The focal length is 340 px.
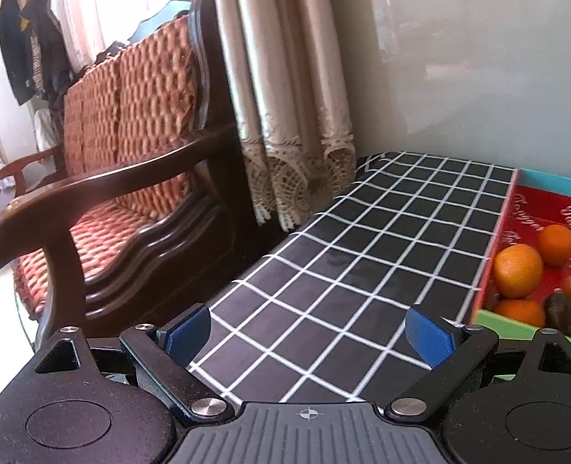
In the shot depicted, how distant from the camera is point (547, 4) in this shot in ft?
0.960

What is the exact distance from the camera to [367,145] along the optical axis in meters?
0.636

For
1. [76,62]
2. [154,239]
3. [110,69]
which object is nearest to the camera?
[154,239]

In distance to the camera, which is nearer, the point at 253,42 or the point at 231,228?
the point at 253,42

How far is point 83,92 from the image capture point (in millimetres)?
1277

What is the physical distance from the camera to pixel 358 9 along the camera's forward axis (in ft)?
1.654

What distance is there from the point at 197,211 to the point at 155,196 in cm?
21.1

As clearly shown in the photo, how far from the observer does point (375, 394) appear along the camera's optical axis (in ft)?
0.661

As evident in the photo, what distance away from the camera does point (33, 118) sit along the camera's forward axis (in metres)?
1.694

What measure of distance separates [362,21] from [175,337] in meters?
0.600

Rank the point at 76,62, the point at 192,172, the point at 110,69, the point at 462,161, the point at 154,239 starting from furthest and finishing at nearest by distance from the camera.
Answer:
the point at 76,62, the point at 110,69, the point at 192,172, the point at 154,239, the point at 462,161

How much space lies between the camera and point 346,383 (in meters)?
0.215

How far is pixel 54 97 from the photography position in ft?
5.094

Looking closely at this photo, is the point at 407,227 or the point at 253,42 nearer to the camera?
the point at 407,227

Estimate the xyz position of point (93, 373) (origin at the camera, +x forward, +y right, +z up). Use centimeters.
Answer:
(6.8, -4.7, -3.4)

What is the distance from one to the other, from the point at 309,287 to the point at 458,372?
0.240 m

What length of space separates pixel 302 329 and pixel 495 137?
43.9cm

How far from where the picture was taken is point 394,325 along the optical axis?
25.0 cm

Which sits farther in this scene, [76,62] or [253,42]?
[76,62]

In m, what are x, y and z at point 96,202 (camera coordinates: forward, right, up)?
(0.497, -0.311, 0.046)

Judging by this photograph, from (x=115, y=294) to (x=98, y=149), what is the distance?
809mm

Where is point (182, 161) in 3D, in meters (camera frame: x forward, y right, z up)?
(0.600, -0.191, 0.129)

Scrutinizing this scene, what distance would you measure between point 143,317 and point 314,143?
47.5 cm
